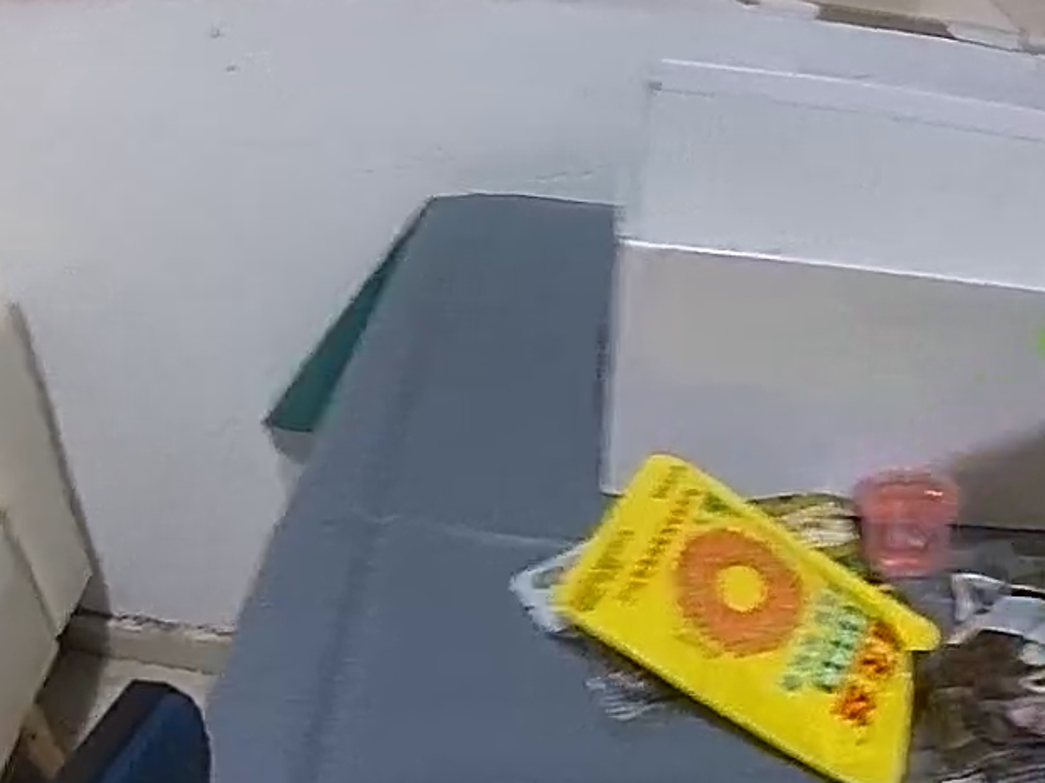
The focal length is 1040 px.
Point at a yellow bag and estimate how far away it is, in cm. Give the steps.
Position in the image: (684, 578)
Edges: (600, 526), (911, 715)
Size in pixels = √((911 - 600)² + (715 - 526)²) = 364 px
True size ≈ 12.7 cm
Depth = focal length · true size / size in pixels = 1040 · 12.7 / 364 = 36.3 cm
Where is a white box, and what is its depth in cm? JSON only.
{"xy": [844, 268], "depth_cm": 35.9}
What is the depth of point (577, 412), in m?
0.474
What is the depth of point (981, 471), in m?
0.410
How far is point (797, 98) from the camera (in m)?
0.530
